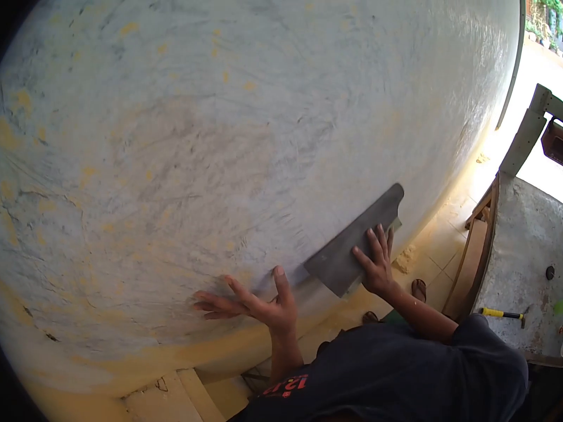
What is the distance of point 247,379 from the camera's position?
55.52 inches

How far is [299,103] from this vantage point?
0.501 feet

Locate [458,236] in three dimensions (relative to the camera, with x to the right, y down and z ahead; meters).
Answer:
(1.280, 0.196, 1.182)

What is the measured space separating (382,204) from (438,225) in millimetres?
1325

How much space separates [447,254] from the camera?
117.0 cm

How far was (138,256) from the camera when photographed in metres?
0.161

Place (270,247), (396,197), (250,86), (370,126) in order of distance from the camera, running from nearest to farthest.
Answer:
(250,86), (370,126), (270,247), (396,197)

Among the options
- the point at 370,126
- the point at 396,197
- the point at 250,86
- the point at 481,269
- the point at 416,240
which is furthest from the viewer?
the point at 416,240

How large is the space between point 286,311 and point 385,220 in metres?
0.275

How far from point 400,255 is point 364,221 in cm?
120.6

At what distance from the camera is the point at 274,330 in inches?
13.18

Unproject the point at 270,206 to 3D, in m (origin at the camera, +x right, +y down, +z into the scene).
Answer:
(-0.011, -0.005, 0.217)

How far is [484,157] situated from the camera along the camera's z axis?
1.277 meters

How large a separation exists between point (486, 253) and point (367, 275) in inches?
27.51

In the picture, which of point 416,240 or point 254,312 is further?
point 416,240

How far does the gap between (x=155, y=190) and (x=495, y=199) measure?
118.5cm

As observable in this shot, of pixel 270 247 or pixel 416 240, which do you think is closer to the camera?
pixel 270 247

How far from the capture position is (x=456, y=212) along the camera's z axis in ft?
4.068

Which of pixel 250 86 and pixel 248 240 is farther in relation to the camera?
pixel 248 240

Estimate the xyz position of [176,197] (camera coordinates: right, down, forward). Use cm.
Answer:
(-7.9, -1.0, 14.9)

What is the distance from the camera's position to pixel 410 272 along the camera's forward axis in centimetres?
125.1

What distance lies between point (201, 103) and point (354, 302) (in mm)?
1374

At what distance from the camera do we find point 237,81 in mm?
117
